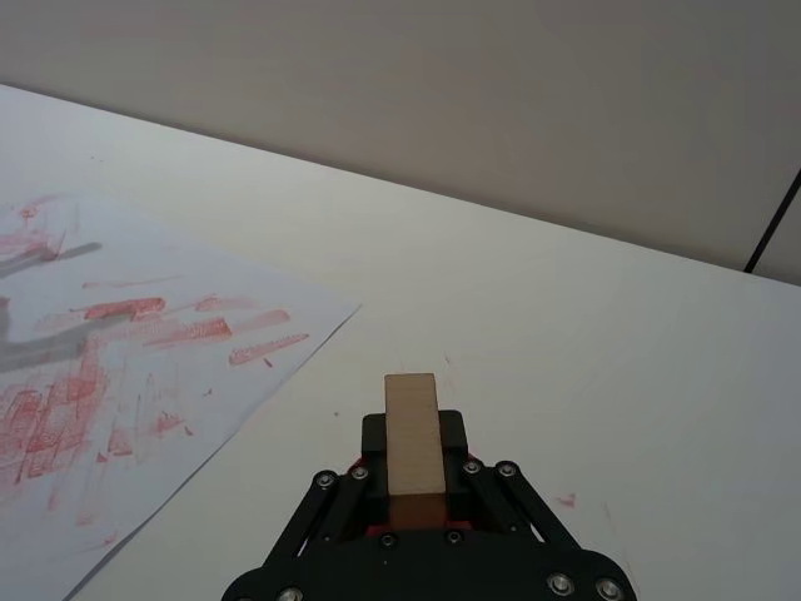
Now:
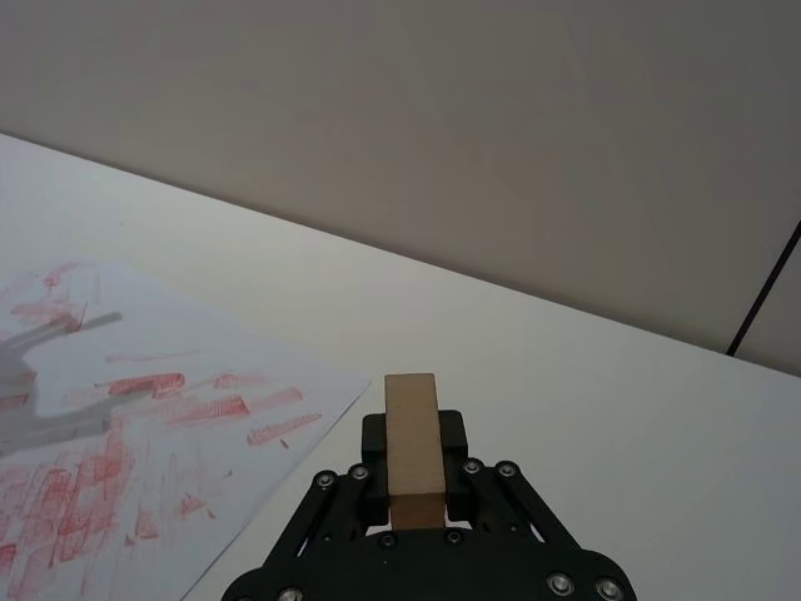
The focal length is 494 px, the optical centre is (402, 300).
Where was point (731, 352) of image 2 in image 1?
[749, 269]
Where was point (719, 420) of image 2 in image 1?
[736, 336]
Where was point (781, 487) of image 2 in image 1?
out of view
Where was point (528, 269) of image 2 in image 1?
[532, 192]
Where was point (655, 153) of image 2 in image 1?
[670, 49]
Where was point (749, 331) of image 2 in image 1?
[770, 248]
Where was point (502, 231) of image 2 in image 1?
[503, 150]
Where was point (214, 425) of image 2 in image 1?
[195, 346]
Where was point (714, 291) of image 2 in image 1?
[732, 205]
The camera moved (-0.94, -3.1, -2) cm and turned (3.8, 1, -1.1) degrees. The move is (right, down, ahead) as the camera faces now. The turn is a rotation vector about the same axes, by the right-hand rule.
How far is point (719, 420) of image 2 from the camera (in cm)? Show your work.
In image 1: (736, 336)
Lens distortion: small
Corrected for the turn = (736, 336) rotated by (-3.8, -1, 1.1) degrees = (725, 375)
Parallax in y = 375 - 420 = -45 px
Pixels from centre = 375 - 300 = 75 px
Depth = (focal length * move down - pixels from centre * move ahead) / parallax = (494 * (-3.1) - 75 * (-2)) / (-45) = (-1531.4 - (-150)) / (-45) = -1381.4 / (-45) = 30.7 cm
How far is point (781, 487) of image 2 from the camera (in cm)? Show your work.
In image 1: out of view, so can't triangulate
Depth by eye ≈ 26.5 cm
